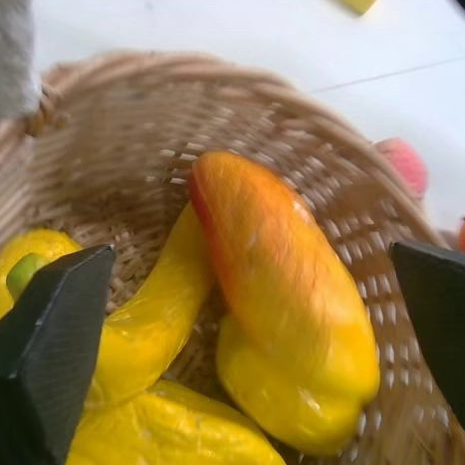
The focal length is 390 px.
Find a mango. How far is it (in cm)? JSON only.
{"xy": [291, 293], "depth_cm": 14.1}
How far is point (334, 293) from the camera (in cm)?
14.2
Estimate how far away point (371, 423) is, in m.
0.15
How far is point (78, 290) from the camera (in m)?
0.07
